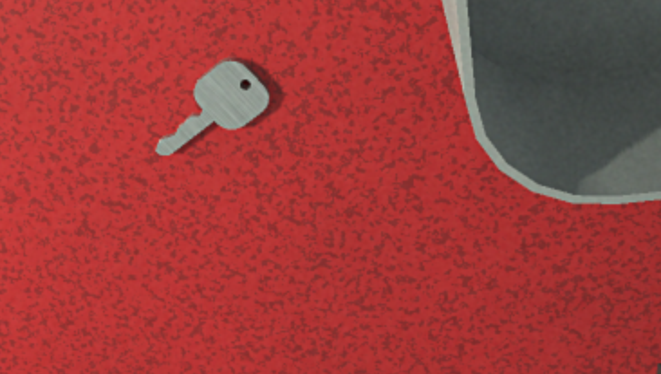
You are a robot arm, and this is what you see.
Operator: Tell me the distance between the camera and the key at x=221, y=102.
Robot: 287 mm
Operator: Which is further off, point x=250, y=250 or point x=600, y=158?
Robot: point x=250, y=250
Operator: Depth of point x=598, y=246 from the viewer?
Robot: 318 mm
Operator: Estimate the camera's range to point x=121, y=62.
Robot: 284 mm
